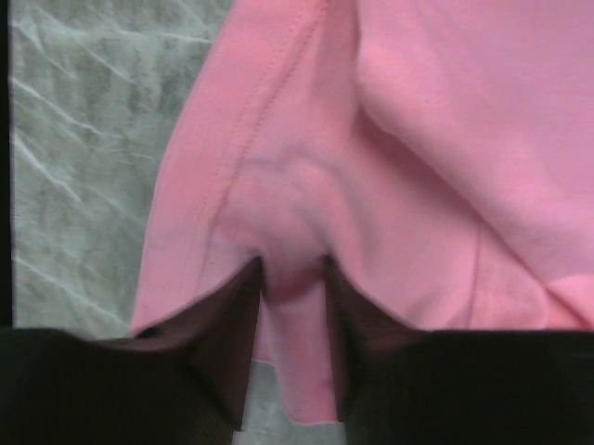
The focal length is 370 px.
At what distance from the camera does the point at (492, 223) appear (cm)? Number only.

12.2

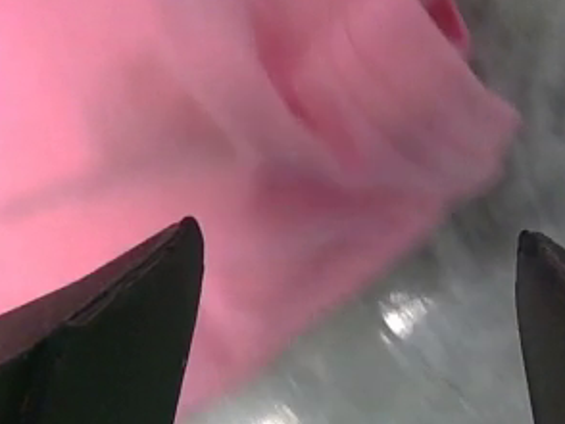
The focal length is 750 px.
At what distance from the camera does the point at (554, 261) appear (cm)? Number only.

11.8

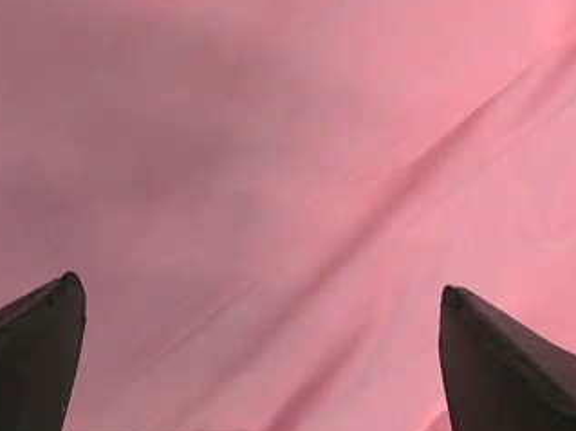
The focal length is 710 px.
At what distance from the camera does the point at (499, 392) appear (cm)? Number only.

10.7

